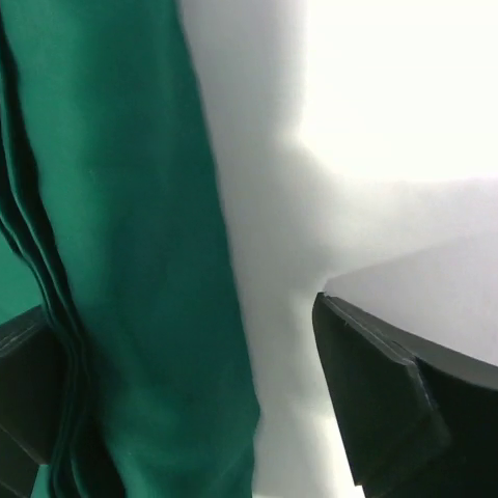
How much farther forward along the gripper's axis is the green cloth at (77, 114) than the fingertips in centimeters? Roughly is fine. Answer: Approx. 1 cm
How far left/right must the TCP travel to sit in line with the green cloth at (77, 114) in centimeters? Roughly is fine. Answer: Left 3 cm
